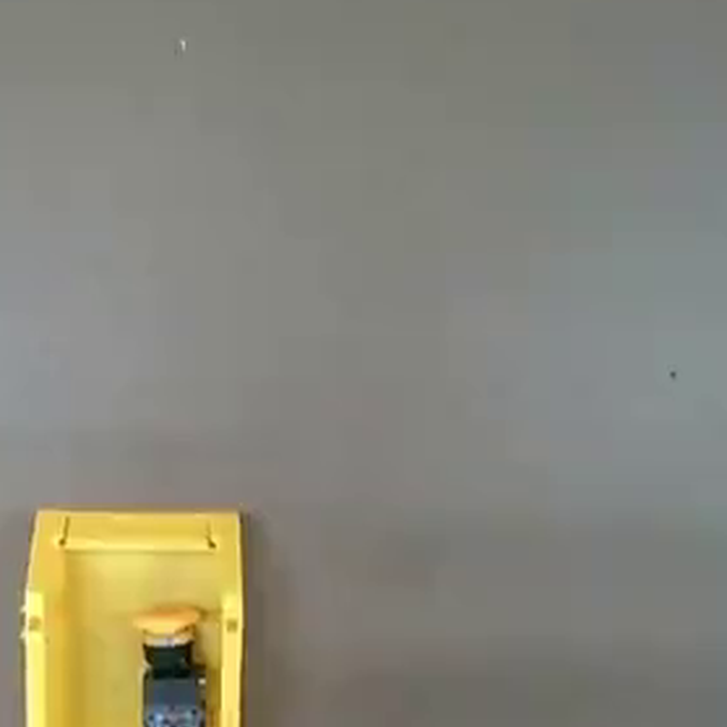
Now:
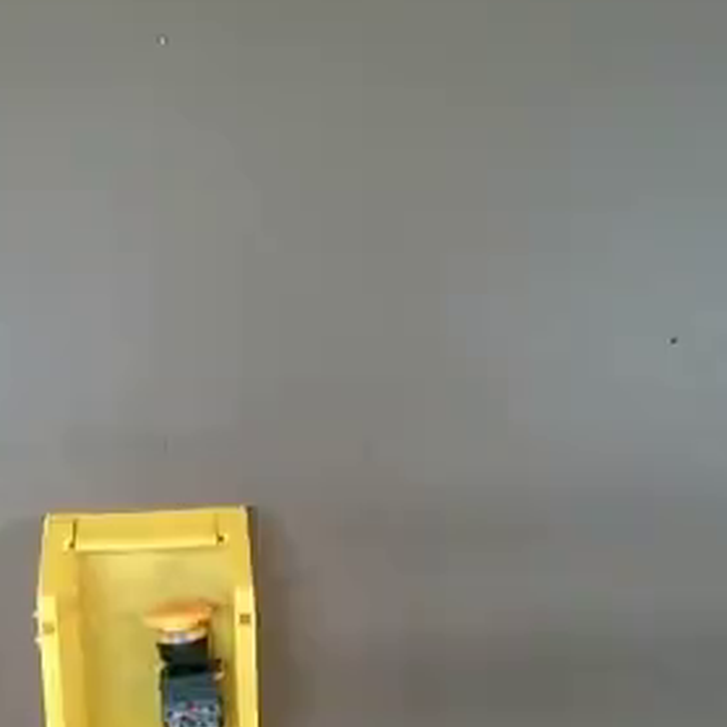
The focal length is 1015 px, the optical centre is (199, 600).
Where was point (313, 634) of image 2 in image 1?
[300, 642]
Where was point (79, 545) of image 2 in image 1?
[69, 543]
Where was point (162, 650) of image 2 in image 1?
[148, 652]
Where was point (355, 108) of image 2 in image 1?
[361, 116]
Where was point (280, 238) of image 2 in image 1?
[280, 243]
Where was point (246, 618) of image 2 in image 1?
[233, 625]
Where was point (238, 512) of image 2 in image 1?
[231, 518]
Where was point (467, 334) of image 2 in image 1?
[464, 347]
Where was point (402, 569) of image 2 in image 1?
[391, 580]
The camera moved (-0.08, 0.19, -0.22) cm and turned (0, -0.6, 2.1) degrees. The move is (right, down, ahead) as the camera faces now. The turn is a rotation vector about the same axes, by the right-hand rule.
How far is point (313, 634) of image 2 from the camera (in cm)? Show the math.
Same point in image 1: (300, 642)
Lens distortion: small
With the camera's turn undone = (300, 642) rotated by (0, 0.6, -2.1) degrees = (312, 638)
Parallax in y = 638 − 634 = 4 px, too small to triangulate
Depth ≈ 60.7 cm
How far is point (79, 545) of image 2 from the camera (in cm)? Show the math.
Same point in image 1: (69, 543)
Lens distortion: small
With the camera's turn undone = (69, 543) rotated by (0, 0.6, -2.1) degrees = (78, 548)
Parallax in y = 548 − 545 = 3 px, too small to triangulate
Depth ≈ 56.1 cm
